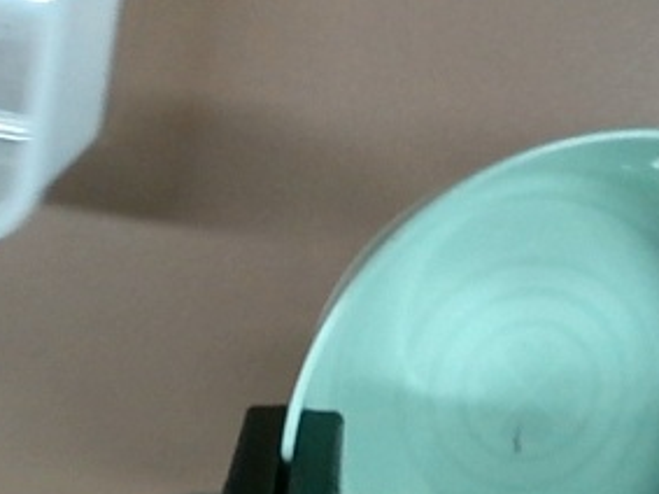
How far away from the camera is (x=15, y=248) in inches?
11.05

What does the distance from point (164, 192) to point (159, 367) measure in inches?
2.18

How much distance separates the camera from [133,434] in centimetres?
29.4

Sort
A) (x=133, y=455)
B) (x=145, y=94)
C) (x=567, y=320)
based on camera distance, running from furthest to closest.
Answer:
(x=133, y=455), (x=145, y=94), (x=567, y=320)

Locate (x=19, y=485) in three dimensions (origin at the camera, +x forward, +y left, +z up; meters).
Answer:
(0.296, 0.098, -0.075)

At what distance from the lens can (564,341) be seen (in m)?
0.200

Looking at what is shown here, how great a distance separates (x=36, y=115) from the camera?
0.179 metres

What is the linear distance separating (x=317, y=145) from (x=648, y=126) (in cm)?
10.5

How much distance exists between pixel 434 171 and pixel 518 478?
107mm

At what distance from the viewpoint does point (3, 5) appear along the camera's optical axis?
266 millimetres

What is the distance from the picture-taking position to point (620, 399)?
203 millimetres

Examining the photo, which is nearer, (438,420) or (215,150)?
(438,420)

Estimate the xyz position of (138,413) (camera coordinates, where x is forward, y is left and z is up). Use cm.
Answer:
(29.2, 6.0, -5.2)

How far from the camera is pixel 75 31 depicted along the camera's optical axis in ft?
0.699

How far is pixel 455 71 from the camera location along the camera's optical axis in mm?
275

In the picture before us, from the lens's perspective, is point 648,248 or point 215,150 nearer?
point 648,248

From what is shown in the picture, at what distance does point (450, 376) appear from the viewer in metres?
0.200

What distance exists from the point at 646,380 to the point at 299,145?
0.412 feet

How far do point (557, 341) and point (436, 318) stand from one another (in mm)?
28

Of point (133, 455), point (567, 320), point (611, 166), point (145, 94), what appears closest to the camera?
point (611, 166)

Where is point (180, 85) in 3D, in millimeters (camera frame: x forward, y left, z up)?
(273, 45, 50)

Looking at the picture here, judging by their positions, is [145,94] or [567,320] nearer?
[567,320]

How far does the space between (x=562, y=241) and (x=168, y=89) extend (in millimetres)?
135
